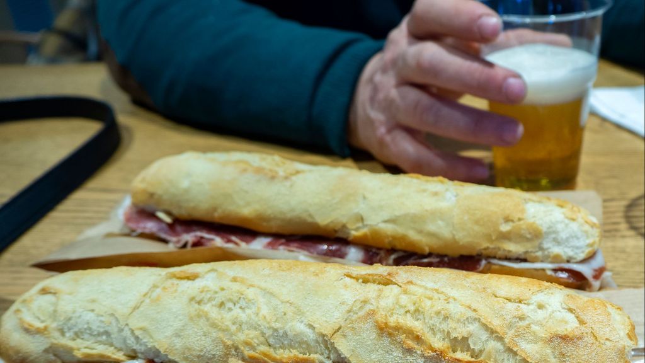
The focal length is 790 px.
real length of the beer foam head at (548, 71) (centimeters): 7.0
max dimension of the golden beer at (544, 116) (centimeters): 9.5
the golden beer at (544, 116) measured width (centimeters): 6.2
